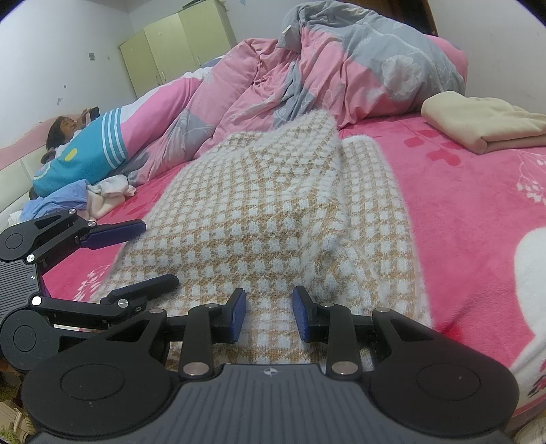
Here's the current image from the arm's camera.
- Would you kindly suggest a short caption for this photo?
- Checked fuzzy garment on a bed
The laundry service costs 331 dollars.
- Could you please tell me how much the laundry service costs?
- 331 dollars
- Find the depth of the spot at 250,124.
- 24.2 in
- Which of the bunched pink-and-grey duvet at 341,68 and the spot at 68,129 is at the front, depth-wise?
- the bunched pink-and-grey duvet
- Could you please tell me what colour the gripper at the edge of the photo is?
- The gripper is black.
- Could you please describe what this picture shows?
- A black gripper is in front of a fuzzy checked garment laid on a bed, with rumpled bedding behind it.
